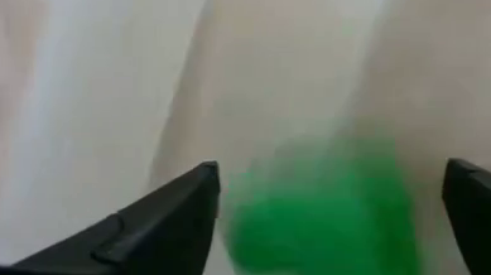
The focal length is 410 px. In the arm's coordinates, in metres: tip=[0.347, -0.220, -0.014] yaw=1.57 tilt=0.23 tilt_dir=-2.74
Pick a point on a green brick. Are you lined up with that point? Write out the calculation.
Green brick: pixel (325, 235)
Going straight down, the gripper lands at: (335, 177)
Gap right in the image ≈ -0.003 m
Gap up in the image ≈ -0.014 m
Image right, in the arm's axes = (cos(yaw), sin(yaw)) = (cos(1.57), sin(1.57)) = (0.001, 1.000)
Image up, in the arm's axes = (-sin(yaw), cos(yaw)) = (-1.000, 0.001)
Move = gap right × image right + gap up × image up = -0.003 × (0.001, 1.000) + (-0.014) × (-1.000, 0.001) = (0.014, -0.003) m
Goal = tip + move = (0.347, -0.220) + (0.014, -0.003) = (0.361, -0.223) m
Length of the move = √(0.014² + (-0.003)²) = 0.014 m
Lined up (within 0.02 m)? 0.014 < 0.02, so yes
